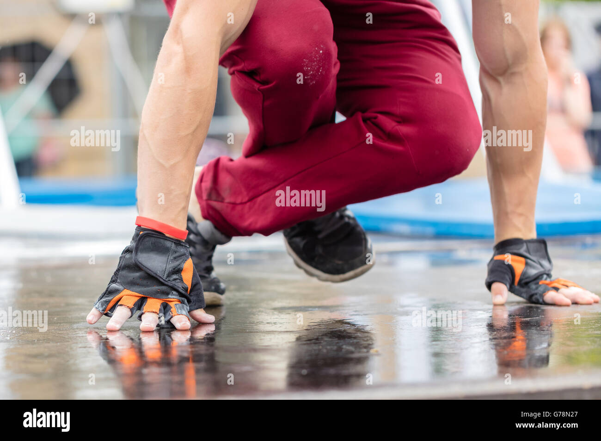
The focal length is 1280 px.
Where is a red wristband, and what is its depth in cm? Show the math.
Position in the image: (162, 227)
Edges: (136, 218), (187, 236)
Size in the image = √((187 − 136)² + (236 − 218)²) = 54 px
Actual size ≈ 7.2 cm
Depth = focal length × actual size / size in the image = 1280 × 7.2 / 54 = 170.7 cm
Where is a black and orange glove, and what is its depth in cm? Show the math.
Position in the image: (153, 278)
Edges: (98, 298), (196, 272)
Size in the image = √((196 − 98)² + (298 − 272)²) = 101 px
Actual size ≈ 13.5 cm
Depth = focal length × actual size / size in the image = 1280 × 13.5 / 101 = 171.1 cm
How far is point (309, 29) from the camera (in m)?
1.838
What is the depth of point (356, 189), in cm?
190.0
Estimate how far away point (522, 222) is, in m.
2.012
